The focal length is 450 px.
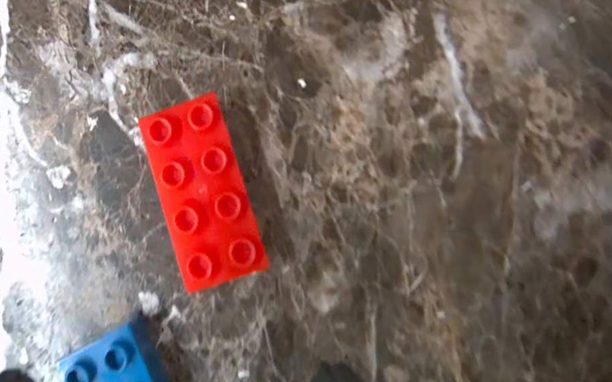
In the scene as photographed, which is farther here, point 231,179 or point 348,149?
point 348,149

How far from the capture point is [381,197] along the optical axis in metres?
0.20

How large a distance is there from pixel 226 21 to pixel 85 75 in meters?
0.07

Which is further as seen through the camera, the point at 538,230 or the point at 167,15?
the point at 538,230

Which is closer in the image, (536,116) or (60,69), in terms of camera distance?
(60,69)

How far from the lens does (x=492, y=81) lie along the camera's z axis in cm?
20.1

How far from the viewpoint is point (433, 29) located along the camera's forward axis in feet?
0.65

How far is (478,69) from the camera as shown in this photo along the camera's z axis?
0.20 meters

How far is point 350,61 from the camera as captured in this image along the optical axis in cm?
19.3

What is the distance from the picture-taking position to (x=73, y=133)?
17.6cm

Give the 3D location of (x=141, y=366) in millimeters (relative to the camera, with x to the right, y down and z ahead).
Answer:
(-60, 60, 163)

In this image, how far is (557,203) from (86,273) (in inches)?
7.23

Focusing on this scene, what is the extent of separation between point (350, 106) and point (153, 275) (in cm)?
10.3

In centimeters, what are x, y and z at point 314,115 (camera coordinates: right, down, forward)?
(0.2, -2.9, 19.1)

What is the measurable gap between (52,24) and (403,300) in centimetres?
18.0

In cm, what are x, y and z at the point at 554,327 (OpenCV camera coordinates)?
(8.4, 4.4, 20.4)

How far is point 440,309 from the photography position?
0.20m

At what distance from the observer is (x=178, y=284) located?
18.3 centimetres

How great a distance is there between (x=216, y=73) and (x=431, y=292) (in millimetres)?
115

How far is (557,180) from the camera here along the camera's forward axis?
204mm

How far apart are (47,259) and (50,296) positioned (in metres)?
0.01
